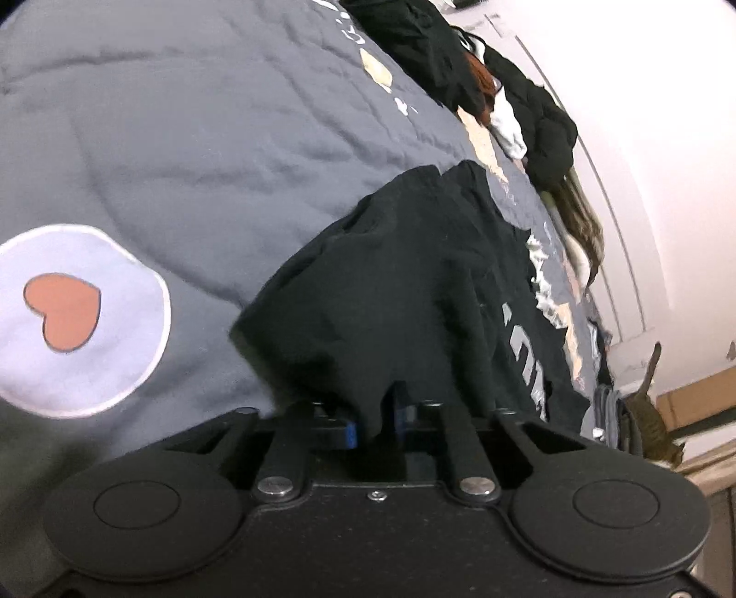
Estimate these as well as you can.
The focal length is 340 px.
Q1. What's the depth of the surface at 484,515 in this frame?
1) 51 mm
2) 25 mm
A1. 1

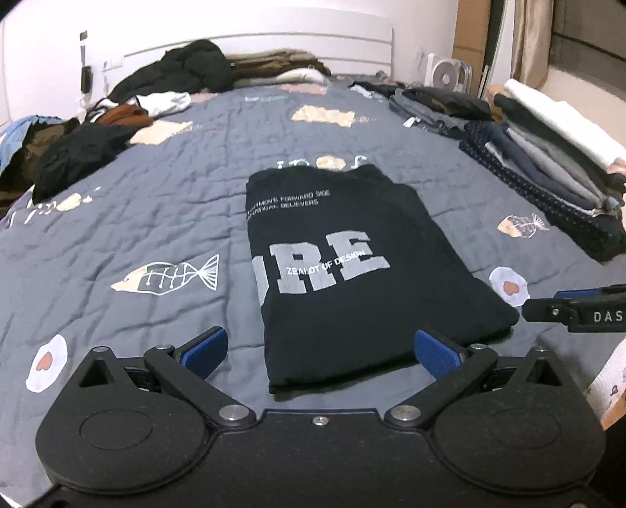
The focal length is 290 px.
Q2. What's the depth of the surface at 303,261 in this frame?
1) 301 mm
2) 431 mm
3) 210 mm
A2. 1

